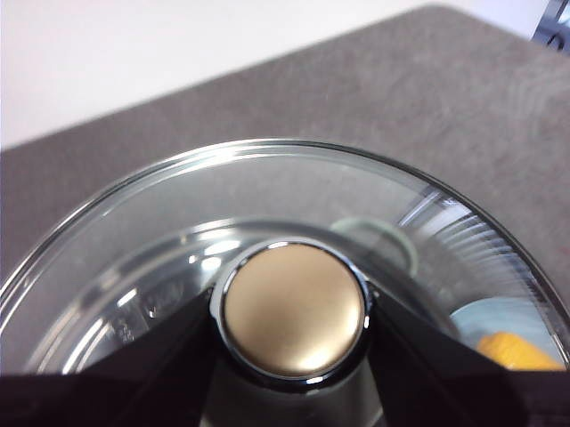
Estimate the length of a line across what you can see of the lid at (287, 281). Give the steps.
True span ≈ 21.2 cm
Opposite edges: (10, 278), (551, 285)
Span in pixels = √((551 − 10)² + (285 − 278)²) = 541 px
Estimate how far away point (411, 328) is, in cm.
9.7
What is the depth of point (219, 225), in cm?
18.7
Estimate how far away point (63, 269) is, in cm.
16.5
